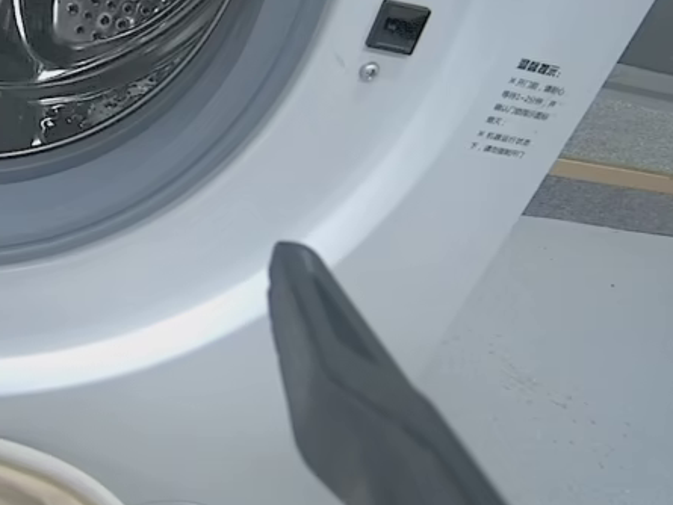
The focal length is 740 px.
the spot at [133, 30] distance from viewpoint: 384mm
the spot at [658, 138] distance from viewpoint: 1550mm
the spot at [41, 88] distance from viewpoint: 390mm
the spot at [638, 121] distance from viewpoint: 1581mm
the spot at [0, 278] distance from viewpoint: 371mm
the spot at [623, 156] distance from viewpoint: 1412mm
depth to the spot at [315, 73]: 345mm
